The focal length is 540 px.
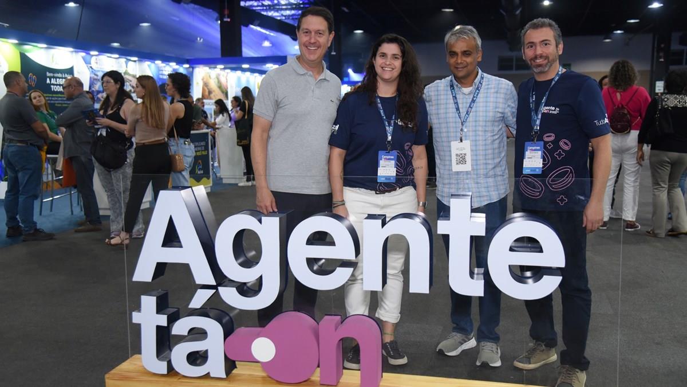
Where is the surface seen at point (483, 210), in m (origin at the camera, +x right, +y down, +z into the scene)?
(0.47, 0.06, 1.81)

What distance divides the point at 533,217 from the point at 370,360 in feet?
2.31

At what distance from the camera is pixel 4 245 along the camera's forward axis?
4.69 meters

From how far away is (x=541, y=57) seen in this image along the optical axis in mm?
2064

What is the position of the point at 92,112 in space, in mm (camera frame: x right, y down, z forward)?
(-2128, -689, 4551)

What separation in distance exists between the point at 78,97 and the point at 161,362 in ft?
12.8

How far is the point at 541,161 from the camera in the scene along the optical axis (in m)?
2.01

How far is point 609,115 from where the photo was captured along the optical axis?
4.75m

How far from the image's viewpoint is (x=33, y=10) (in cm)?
732

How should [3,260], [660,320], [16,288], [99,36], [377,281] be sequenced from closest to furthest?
[377,281], [660,320], [16,288], [3,260], [99,36]

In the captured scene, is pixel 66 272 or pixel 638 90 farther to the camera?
pixel 638 90

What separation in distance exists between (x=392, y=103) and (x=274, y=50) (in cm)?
1354

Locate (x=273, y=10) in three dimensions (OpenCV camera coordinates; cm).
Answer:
(-185, -480, 1412)

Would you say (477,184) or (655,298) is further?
(655,298)

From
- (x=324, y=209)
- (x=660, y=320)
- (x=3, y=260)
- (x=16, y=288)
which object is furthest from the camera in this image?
(x=3, y=260)

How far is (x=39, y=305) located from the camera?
321cm

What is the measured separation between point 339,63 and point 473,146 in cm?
1454

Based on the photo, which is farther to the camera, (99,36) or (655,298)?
(99,36)

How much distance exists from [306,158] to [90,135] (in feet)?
12.4

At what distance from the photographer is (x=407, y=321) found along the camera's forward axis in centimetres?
195

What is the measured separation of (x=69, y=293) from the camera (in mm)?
3389

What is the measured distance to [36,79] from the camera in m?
7.25

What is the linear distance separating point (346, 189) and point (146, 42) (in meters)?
8.90
